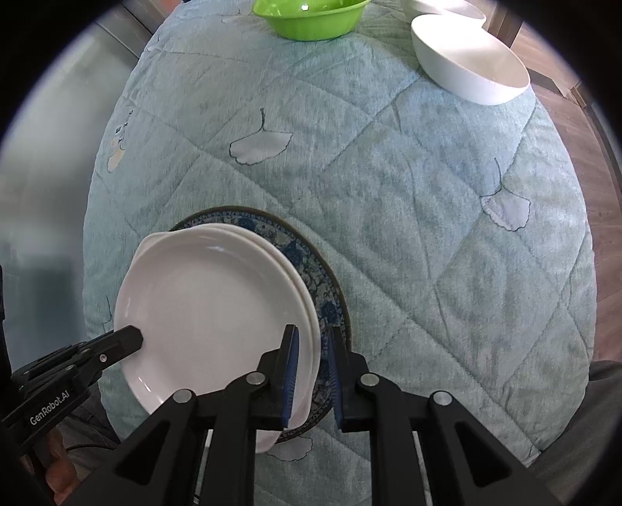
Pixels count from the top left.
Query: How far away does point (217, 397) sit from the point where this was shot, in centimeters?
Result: 6.9cm
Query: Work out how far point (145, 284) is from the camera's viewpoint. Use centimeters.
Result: 13.0cm
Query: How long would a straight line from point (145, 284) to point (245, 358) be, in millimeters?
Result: 85mm
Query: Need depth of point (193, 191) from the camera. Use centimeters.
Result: 16.1cm
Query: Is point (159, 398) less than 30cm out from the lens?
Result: yes
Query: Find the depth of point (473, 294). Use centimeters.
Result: 12.4cm
